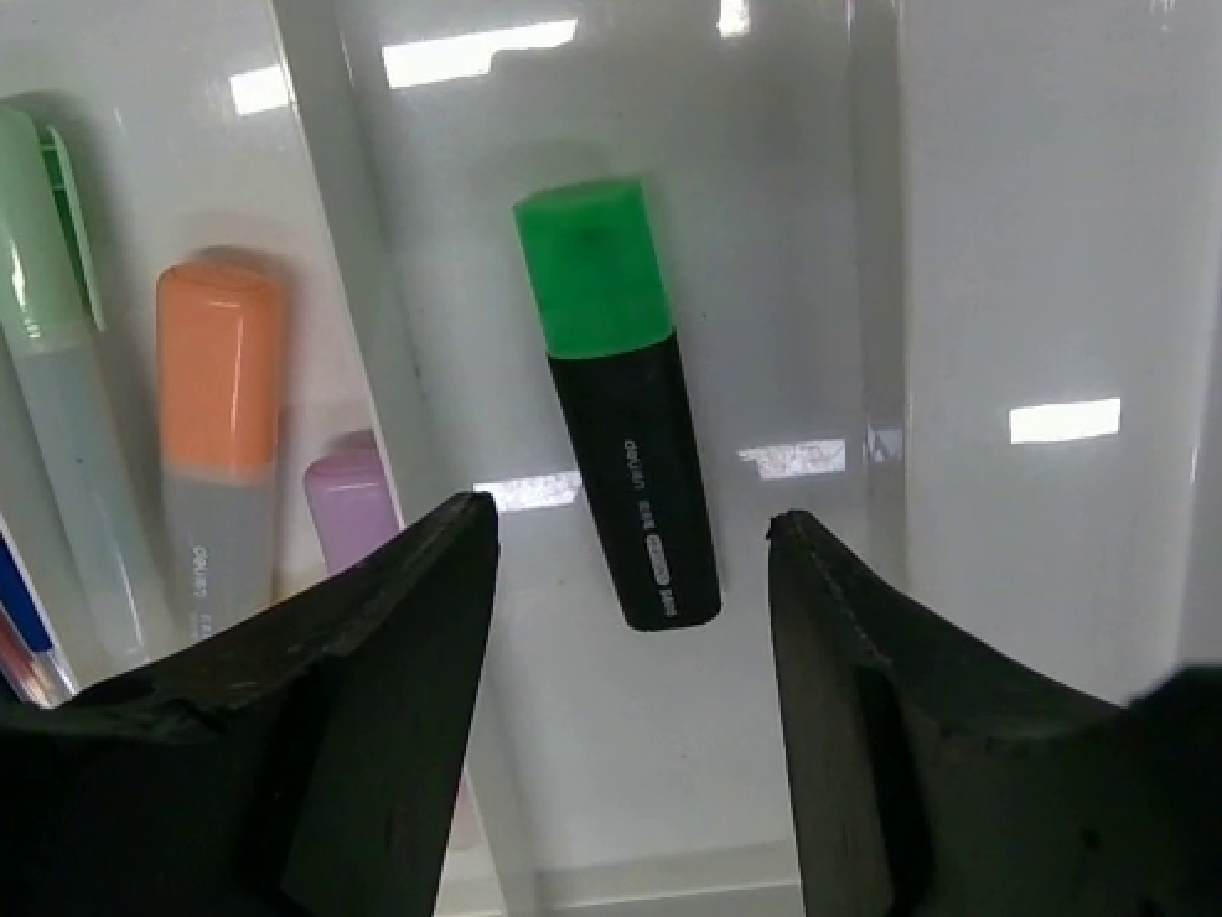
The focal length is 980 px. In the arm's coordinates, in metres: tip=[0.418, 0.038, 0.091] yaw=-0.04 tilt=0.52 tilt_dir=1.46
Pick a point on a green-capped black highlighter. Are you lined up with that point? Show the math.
Green-capped black highlighter: at (603, 306)
Where the gripper would land: (627, 397)
Error right in the picture ≈ -0.005 m
Error up in the picture ≈ 0.019 m
Picture right, in the arm's axes = (cos(yaw), sin(yaw)) = (cos(-0.04), sin(-0.04)) = (0.999, -0.040)
Picture up, in the arm's axes = (-sin(yaw), cos(yaw)) = (0.040, 0.999)
Move = error right × picture right + error up × picture up = -0.005 × (0.999, -0.040) + 0.019 × (0.040, 0.999) = (-0.004, 0.019) m
Target = tip + move = (0.418, 0.038) + (-0.004, 0.019) = (0.414, 0.057) m
Length of the move = √((-0.004)² + 0.019²) = 0.019 m
Lined up (within 0.02 m)? 0.019 < 0.02, so yes
